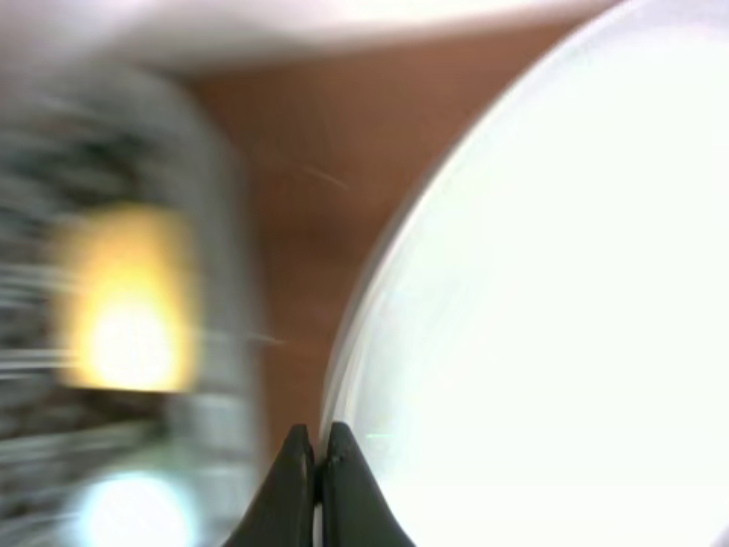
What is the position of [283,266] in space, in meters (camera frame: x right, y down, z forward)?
(-0.065, -0.005, 0.389)

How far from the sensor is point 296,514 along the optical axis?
0.06 metres

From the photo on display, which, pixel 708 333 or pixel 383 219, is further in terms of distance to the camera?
pixel 383 219

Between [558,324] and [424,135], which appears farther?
[424,135]

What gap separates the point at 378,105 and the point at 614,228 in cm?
30.3

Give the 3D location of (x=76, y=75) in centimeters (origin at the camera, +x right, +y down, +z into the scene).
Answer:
(-24.3, -16.7, 39.5)

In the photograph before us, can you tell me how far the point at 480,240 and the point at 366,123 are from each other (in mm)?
306

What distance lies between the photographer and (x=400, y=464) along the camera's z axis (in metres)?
0.12

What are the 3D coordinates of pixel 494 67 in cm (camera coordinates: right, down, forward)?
(10.3, -16.5, 40.3)

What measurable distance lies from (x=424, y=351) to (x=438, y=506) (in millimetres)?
43

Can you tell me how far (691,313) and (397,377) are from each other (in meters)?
0.10

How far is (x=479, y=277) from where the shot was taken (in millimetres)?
125

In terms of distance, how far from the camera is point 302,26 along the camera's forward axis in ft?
1.21

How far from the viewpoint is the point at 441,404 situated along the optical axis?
12.7 cm

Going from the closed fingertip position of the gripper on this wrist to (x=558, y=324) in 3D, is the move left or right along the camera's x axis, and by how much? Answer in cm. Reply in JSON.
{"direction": "right", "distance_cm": 6.1}

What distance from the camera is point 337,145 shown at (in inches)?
15.91

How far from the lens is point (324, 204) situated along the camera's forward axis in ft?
1.30

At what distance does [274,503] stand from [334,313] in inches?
12.37

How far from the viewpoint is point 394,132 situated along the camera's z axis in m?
0.40

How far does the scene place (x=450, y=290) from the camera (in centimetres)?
12.2

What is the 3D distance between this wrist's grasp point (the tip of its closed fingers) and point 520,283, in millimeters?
68

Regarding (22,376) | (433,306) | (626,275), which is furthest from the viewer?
(22,376)

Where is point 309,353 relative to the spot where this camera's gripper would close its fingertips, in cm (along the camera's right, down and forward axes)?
(-3.4, 2.7, 27.9)

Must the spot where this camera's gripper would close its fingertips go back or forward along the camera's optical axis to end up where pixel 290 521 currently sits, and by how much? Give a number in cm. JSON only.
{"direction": "back", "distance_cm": 3.5}

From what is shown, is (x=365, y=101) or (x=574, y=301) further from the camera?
(x=365, y=101)

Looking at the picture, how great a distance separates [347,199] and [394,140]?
6.1 cm

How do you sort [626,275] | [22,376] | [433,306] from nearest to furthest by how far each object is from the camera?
[433,306] → [626,275] → [22,376]
